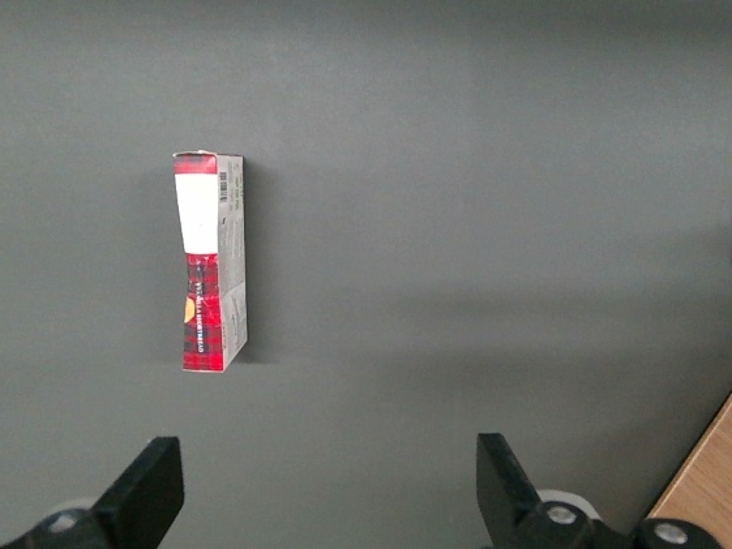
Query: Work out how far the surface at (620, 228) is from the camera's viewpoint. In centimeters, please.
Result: It's about 54.5 centimeters away.
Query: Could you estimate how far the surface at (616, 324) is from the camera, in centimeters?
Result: It's 56.8 centimeters away.
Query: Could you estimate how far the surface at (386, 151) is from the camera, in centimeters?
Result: It's roughly 52.6 centimeters from the lens.
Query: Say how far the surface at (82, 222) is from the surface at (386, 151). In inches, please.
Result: Roughly 13.1 inches.
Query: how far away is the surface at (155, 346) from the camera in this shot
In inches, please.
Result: Roughly 22.4 inches from the viewpoint.
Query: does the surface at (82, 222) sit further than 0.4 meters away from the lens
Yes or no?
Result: Yes.
